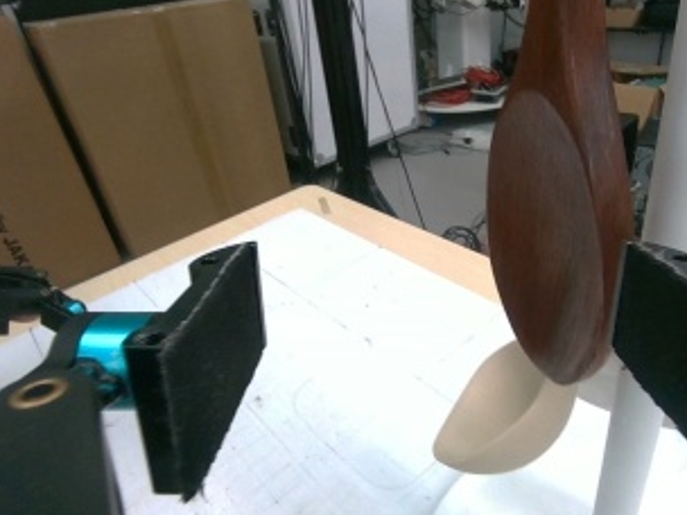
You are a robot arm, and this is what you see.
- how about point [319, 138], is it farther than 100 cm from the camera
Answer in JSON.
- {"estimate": true}
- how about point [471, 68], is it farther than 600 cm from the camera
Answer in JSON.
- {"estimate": false}
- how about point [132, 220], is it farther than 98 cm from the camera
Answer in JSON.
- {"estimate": true}
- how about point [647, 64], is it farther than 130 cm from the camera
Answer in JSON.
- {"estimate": true}
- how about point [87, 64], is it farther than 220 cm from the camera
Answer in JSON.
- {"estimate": false}
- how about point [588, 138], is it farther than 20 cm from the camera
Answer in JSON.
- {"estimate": false}
